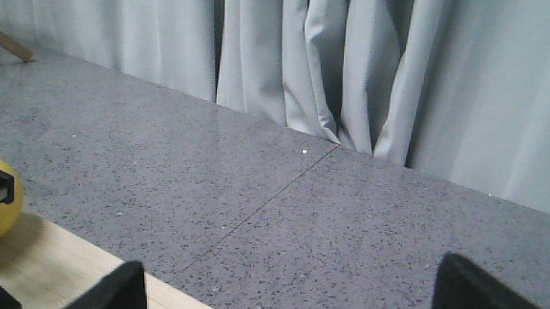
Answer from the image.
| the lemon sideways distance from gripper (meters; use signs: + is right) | -0.20 |
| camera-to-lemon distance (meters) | 0.32 |
